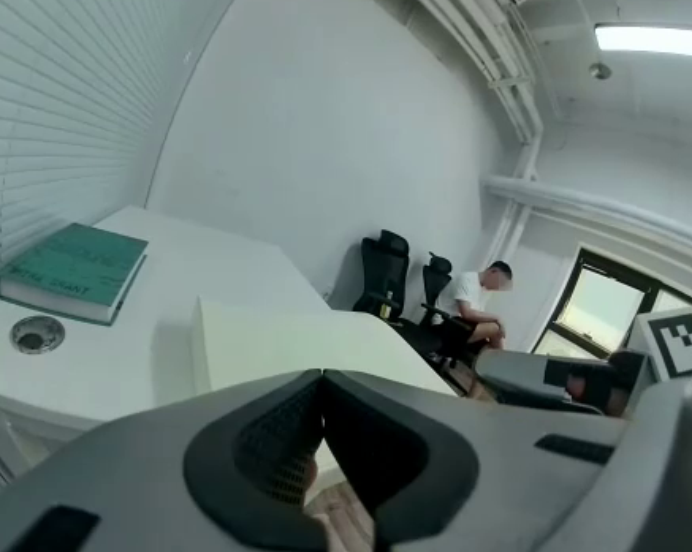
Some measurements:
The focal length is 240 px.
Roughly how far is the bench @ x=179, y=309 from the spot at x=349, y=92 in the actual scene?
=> Roughly 1.643 metres.
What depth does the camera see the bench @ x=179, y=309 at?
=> The bench @ x=179, y=309 sits about 0.331 metres away.
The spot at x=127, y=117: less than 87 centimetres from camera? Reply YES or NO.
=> YES
